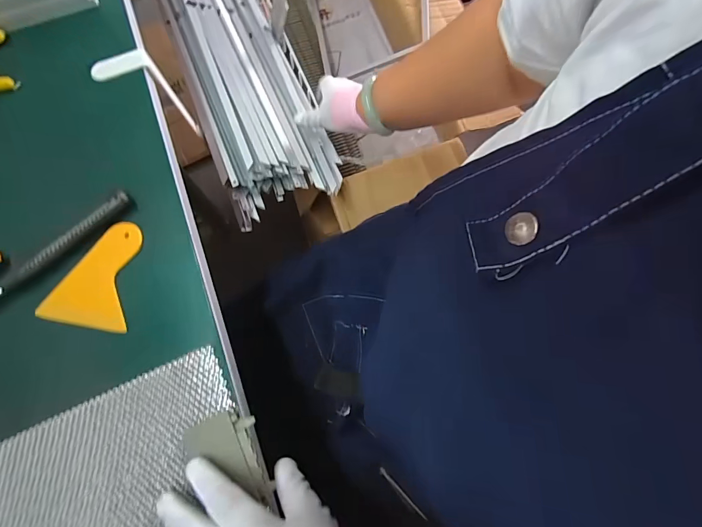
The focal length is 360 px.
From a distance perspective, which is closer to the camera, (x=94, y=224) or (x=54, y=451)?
(x=54, y=451)

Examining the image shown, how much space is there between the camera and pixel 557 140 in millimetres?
158

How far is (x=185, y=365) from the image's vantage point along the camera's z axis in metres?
0.32

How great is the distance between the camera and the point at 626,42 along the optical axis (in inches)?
5.49

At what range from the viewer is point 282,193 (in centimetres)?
56.9

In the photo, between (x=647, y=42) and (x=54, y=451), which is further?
(x=54, y=451)

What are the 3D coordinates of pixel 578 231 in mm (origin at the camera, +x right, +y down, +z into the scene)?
(87, -12, 138)

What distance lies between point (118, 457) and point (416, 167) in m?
0.53

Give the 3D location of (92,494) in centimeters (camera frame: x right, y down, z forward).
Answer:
(-20.7, 18.4, 29.0)

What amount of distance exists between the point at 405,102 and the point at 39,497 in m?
0.50

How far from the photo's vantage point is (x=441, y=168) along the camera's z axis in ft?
1.95

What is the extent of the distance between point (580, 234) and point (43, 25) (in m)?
0.62

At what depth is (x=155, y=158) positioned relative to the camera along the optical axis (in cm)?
54.5

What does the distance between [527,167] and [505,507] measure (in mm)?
183

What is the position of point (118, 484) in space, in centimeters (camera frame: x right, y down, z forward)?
(-18.7, 17.8, 29.2)

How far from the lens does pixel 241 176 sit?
0.53m

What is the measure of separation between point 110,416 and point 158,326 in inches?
3.21

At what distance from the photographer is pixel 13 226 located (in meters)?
0.49

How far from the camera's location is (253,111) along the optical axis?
1.814ft

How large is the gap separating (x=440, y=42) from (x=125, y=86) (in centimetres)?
41.4

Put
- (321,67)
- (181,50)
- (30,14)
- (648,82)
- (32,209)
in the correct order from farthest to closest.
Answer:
(321,67) > (181,50) > (32,209) > (30,14) > (648,82)

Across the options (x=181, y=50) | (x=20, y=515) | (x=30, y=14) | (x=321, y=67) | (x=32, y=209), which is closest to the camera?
(x=20, y=515)

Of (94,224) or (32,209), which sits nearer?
(94,224)
